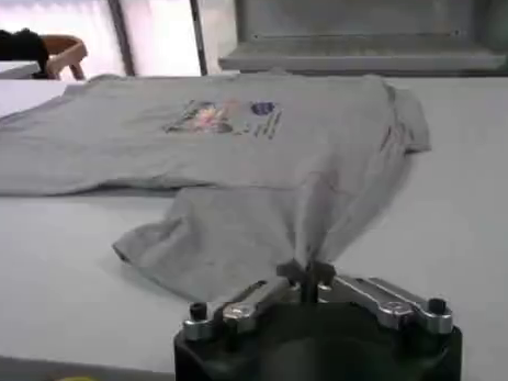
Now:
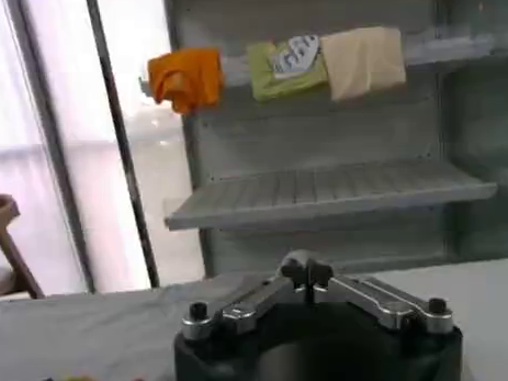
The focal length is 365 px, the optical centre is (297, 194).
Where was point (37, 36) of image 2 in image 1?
out of view
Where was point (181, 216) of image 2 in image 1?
[232, 58]
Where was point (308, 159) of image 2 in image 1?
[345, 25]
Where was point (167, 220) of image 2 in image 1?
[220, 60]
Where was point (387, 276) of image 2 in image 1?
[389, 79]
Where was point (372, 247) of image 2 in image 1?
hidden
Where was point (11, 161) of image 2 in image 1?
[73, 5]
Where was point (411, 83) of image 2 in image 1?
out of view
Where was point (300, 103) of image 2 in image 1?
out of view
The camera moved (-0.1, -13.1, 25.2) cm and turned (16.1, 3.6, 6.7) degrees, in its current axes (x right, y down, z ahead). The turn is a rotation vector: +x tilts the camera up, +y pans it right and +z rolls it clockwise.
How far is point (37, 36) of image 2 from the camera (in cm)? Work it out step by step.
Match in image 1: out of view, so can't triangulate
Depth by eye ≈ 150.5 cm
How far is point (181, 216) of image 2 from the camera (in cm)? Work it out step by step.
Match in image 1: (232, 58)
Lens distortion: small
Without the rotation = (232, 58) rotated by (-16.1, -3.6, -6.7) degrees = (203, 174)
Shift in y = 174 - 216 = -42 px
Pixels from centre = 174 - 194 = -20 px
Depth = (focal length * move down - pixels from centre * move ahead) / shift = (365 * (-13.1) - (-20) * 25.2) / (-42) = (-4781.5 - (-504)) / (-42) = -4277.5 / (-42) = 101.8 cm
